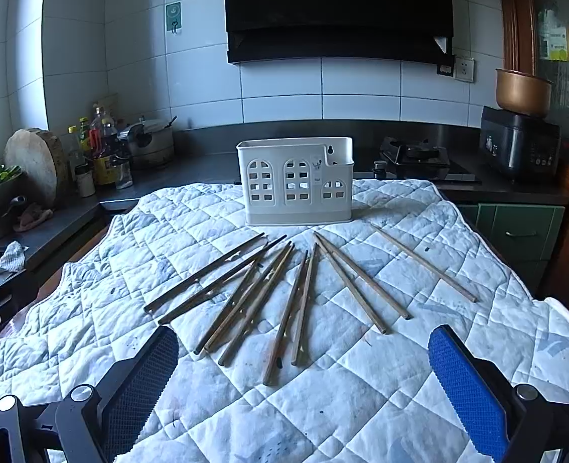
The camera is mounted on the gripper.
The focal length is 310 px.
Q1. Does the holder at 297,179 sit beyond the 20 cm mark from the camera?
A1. yes

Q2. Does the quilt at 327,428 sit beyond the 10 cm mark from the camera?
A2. yes

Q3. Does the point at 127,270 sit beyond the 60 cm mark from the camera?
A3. no

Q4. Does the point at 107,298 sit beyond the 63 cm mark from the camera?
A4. no

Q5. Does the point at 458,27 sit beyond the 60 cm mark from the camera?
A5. yes

